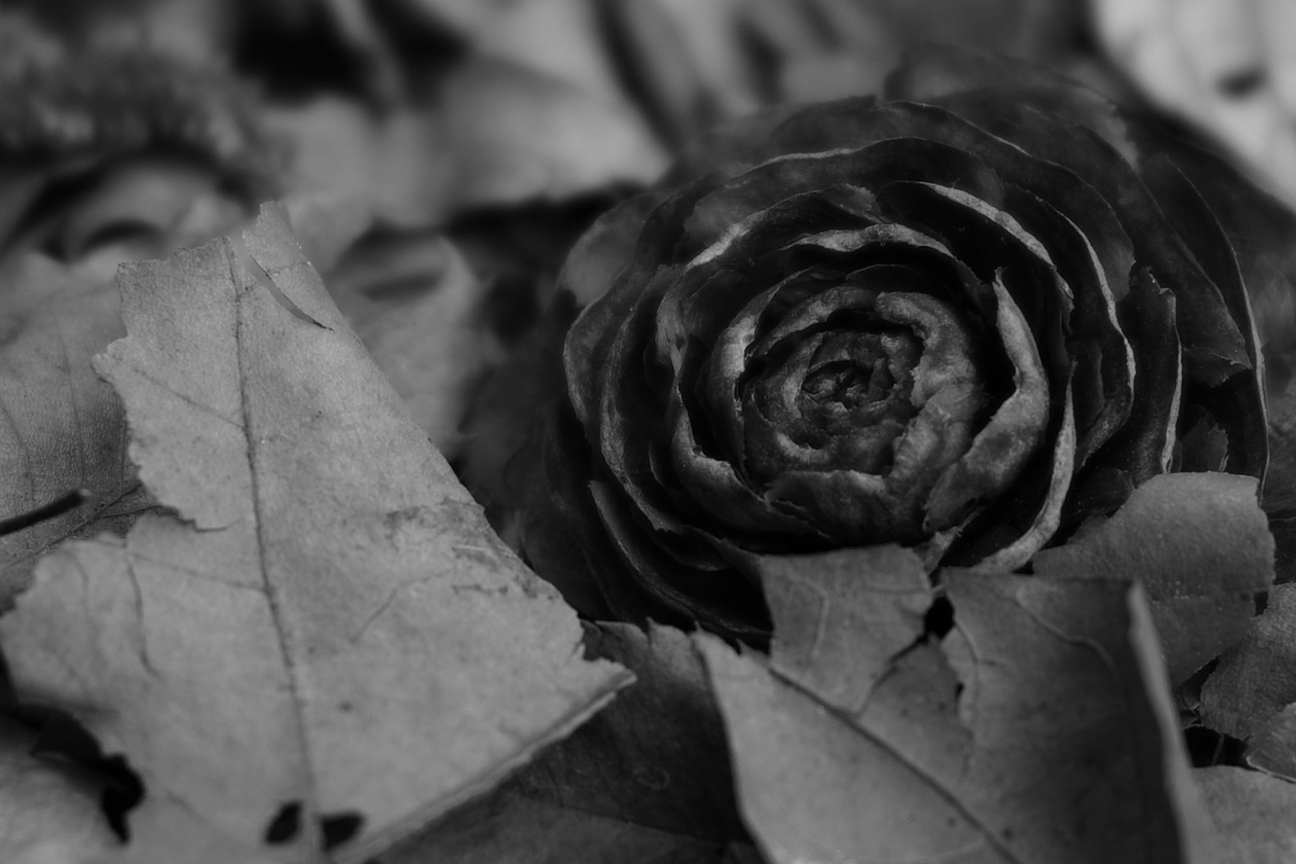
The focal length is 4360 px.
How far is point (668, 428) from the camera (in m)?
0.318
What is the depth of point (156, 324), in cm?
31.9
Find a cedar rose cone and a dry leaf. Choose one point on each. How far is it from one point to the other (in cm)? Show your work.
Cedar rose cone: pixel (918, 350), depth ~ 31.8 cm
Dry leaf: pixel (292, 581), depth ~ 30.9 cm
Gap across the image ~ 4.7 cm
Depth gap = 31.8 - 30.9 = 0.9 cm
Distance = sqrt(gap across the image**2 + depth gap**2) = sqrt(4.7**2 + 0.9**2) = 4.8 cm
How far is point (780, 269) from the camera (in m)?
0.323
